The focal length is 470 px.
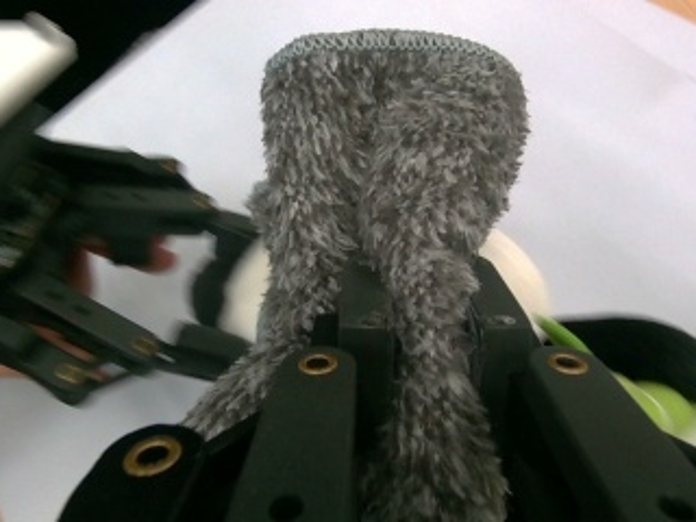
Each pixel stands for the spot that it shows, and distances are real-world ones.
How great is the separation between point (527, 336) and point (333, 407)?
34mm

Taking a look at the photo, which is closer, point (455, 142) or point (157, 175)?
point (455, 142)

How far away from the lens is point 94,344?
0.519 feet

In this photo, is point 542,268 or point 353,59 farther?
point 542,268

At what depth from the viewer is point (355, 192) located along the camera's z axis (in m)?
0.100

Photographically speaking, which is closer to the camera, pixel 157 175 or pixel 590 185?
pixel 157 175

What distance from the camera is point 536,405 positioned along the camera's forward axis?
2.59 inches

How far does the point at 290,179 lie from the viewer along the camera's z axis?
0.099 metres

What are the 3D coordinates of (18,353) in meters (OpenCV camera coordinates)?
(-0.099, 0.028, 0.147)

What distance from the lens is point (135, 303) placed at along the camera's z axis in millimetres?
309

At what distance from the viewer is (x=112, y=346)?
0.156m

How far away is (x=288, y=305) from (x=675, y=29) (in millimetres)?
328

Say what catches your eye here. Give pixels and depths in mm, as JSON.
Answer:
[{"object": "grey fuzzy scarf", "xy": [394, 185], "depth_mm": 92}]

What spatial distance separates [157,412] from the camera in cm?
27.8

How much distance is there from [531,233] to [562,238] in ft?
0.054

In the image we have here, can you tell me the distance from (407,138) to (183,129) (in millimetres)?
296

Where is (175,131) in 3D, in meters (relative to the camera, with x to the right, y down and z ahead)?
(-0.126, -0.095, 0.352)

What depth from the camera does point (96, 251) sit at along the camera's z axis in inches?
8.25
